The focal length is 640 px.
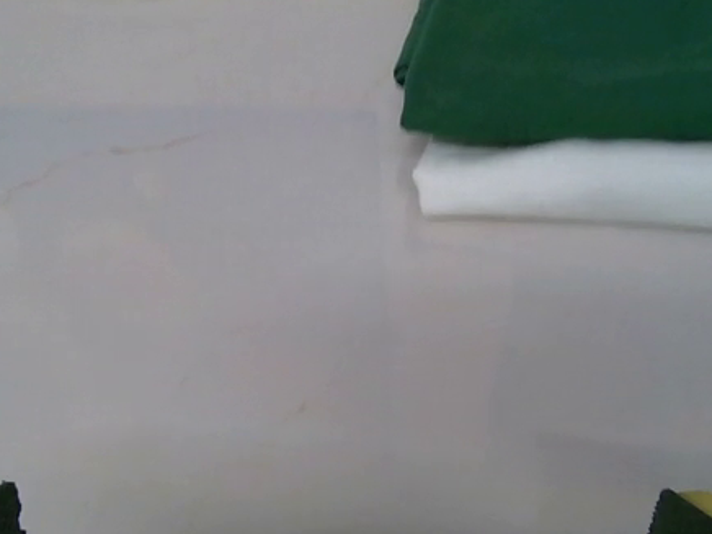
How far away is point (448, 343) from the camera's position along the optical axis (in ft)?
0.619

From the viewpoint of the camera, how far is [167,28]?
0.361m

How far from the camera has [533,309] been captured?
0.196 meters

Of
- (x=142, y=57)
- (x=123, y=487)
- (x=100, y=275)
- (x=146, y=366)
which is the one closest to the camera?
(x=123, y=487)

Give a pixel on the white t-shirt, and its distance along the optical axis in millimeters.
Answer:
[639, 182], 217 millimeters

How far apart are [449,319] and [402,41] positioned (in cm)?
18.3

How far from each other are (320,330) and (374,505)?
5.8cm

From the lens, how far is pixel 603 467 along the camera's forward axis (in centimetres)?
15.8

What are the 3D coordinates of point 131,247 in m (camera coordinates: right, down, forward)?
(-0.081, -0.007, 0.229)

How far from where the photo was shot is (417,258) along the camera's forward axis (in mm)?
215

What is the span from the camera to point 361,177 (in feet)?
0.816

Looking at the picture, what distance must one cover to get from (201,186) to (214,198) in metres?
0.010

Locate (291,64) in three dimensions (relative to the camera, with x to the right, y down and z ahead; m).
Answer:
(-0.032, -0.100, 0.319)

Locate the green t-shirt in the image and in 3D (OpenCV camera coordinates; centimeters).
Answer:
[639,31], at (10.8, -9.0, 25.2)

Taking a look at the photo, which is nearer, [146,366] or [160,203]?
[146,366]

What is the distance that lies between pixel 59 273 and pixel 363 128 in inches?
5.27

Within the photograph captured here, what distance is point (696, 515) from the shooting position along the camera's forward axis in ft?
0.276

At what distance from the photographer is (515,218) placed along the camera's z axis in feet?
0.735

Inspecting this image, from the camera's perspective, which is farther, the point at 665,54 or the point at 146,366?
the point at 665,54
